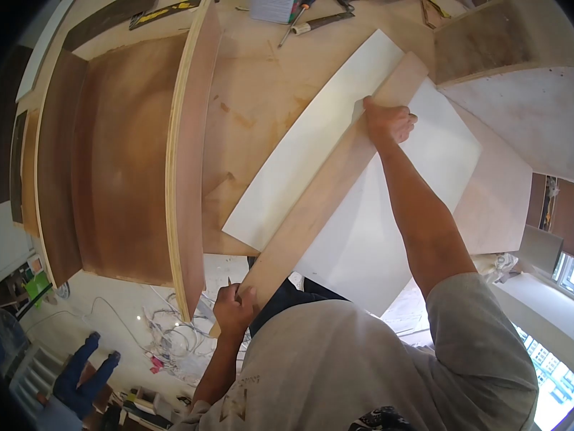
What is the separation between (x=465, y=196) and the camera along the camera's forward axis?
0.518 meters

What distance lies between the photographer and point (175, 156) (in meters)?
0.282

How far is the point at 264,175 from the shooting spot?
44.7 cm

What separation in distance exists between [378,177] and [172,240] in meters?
0.441

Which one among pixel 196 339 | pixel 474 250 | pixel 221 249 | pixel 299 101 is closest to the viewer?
pixel 299 101

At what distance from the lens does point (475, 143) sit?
0.490 m

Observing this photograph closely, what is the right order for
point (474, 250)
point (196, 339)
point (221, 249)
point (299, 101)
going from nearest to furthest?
point (299, 101) → point (221, 249) → point (474, 250) → point (196, 339)

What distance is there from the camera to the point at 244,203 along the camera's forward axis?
455 millimetres

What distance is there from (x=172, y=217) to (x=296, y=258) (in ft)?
0.945

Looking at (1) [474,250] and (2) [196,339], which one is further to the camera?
(2) [196,339]

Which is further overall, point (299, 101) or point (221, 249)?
point (221, 249)

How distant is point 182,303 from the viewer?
328mm

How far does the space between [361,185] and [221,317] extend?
43.2 cm

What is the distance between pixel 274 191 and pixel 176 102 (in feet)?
0.867

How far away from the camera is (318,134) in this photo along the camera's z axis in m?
0.439

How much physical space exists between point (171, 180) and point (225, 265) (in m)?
1.185

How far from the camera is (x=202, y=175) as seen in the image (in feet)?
1.419

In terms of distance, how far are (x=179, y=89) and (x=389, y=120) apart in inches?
15.03

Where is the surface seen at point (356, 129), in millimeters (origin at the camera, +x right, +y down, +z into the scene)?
(151, -191, 445)

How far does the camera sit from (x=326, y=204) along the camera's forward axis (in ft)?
1.573

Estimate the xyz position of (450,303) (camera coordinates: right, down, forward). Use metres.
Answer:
(0.182, 0.099, 0.183)

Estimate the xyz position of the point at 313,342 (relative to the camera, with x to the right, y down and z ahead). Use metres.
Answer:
(0.036, 0.186, 0.283)
